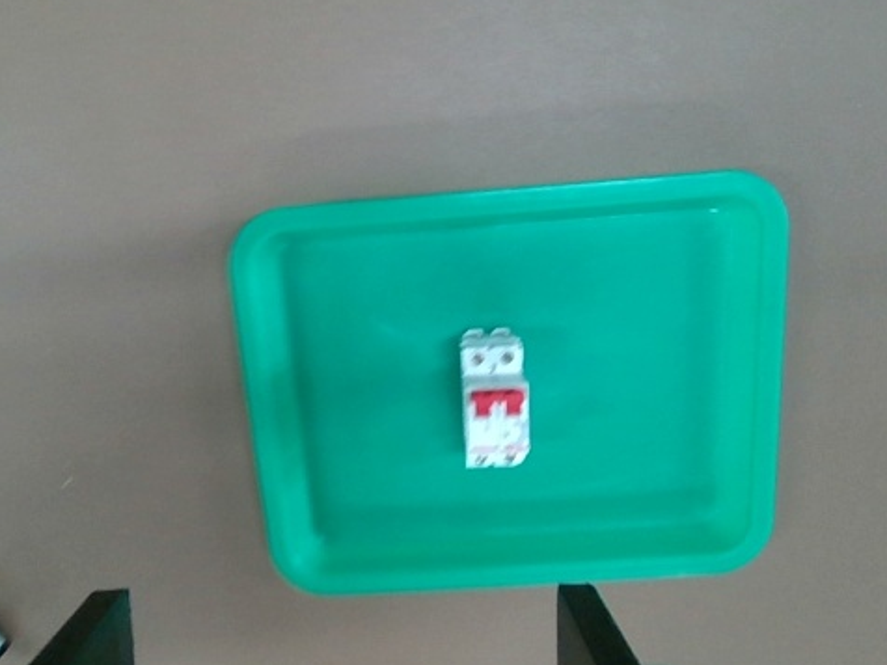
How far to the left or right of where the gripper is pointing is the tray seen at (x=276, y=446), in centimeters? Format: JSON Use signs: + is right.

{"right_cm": -6.2}

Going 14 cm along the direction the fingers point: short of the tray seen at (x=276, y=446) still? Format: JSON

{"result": true}

